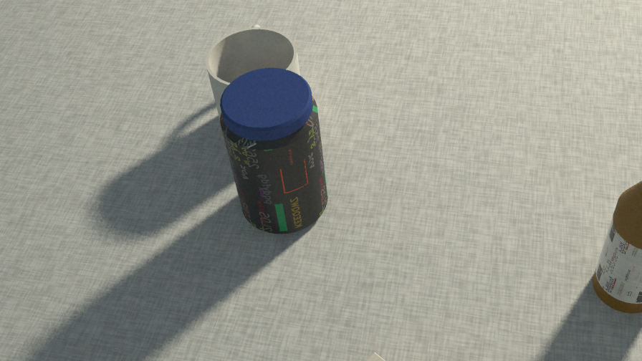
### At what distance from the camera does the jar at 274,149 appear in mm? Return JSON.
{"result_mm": 625}

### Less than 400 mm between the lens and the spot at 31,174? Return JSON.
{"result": false}

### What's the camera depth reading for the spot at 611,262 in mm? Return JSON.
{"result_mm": 606}

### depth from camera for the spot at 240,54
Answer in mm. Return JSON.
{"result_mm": 794}

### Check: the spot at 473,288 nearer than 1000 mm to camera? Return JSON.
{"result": true}

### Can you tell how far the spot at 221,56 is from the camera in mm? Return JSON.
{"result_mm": 777}

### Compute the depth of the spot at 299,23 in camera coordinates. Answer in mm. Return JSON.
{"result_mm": 923}

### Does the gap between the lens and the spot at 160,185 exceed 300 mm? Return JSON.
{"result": true}

